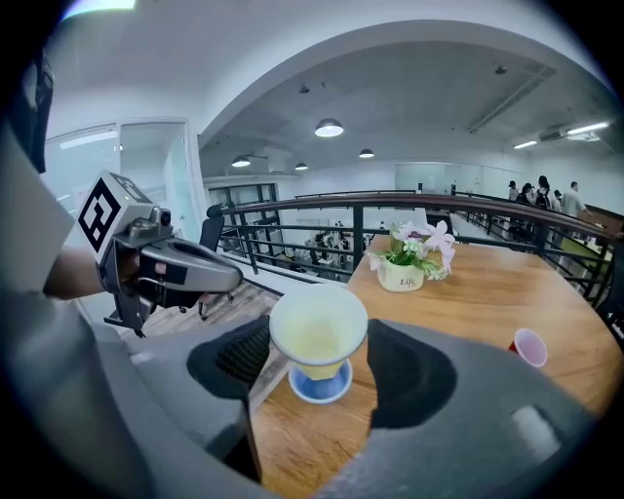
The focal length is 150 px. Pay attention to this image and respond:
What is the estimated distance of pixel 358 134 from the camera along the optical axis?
172.10 inches

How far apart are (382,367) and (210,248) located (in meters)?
1.85

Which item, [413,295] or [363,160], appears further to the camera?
[363,160]

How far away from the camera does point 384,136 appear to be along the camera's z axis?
4.10 m

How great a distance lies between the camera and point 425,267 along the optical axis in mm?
284

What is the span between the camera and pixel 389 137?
4.07 metres

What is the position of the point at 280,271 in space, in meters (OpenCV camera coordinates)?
(-0.423, 0.323, 1.757)

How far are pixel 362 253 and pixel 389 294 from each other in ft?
2.22

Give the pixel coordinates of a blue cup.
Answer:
(319, 385)

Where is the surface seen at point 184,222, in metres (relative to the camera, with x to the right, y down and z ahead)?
(-2.181, -0.375, 1.985)

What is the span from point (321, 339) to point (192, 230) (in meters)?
2.68

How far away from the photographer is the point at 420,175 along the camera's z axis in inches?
176.54

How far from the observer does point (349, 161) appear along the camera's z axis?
5248 mm

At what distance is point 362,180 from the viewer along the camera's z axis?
212.61 inches

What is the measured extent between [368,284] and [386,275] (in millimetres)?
66

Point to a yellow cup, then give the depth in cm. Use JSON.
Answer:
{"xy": [319, 331], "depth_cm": 9.0}

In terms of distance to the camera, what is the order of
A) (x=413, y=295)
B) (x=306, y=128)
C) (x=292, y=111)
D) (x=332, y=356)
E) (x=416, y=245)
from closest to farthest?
(x=332, y=356)
(x=416, y=245)
(x=413, y=295)
(x=292, y=111)
(x=306, y=128)

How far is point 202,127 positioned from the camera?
1378 mm

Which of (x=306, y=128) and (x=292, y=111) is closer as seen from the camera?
(x=292, y=111)
